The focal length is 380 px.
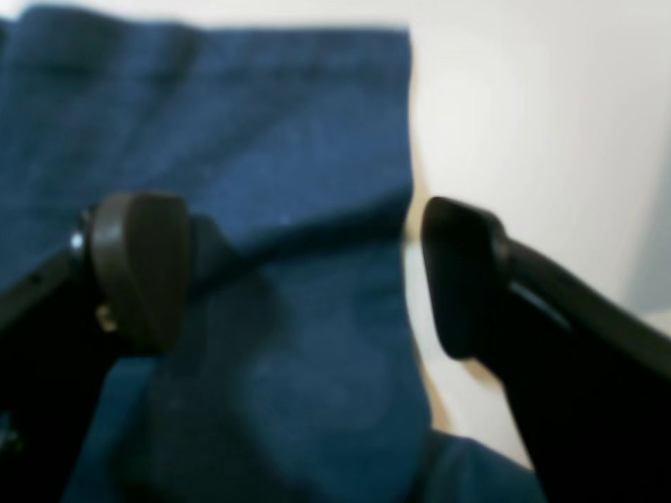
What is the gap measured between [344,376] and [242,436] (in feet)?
0.10

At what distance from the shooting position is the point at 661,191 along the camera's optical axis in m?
0.14

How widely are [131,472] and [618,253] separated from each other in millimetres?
163

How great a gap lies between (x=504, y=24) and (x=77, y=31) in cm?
13.5

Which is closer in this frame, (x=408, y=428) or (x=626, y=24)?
(x=408, y=428)

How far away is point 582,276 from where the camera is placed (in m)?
0.14

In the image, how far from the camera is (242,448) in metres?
0.09

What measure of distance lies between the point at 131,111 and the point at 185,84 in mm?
20

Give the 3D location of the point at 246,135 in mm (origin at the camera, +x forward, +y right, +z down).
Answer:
(122, -29, -38)

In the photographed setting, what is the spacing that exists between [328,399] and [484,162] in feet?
0.30

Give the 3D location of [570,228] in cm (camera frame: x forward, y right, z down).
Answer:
(13.6, 7.9, -0.8)

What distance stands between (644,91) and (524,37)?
0.152 feet

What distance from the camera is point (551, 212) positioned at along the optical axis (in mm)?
135

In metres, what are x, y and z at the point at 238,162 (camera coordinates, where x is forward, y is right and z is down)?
(0.121, -0.031, -0.029)

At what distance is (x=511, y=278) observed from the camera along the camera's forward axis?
7.1 centimetres

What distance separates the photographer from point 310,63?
0.410 feet

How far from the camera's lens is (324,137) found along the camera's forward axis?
0.411 ft

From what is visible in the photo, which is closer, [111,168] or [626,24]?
[111,168]

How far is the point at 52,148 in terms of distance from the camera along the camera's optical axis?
0.09m

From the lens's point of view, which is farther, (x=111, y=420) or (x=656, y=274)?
(x=656, y=274)

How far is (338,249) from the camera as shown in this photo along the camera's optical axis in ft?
0.36
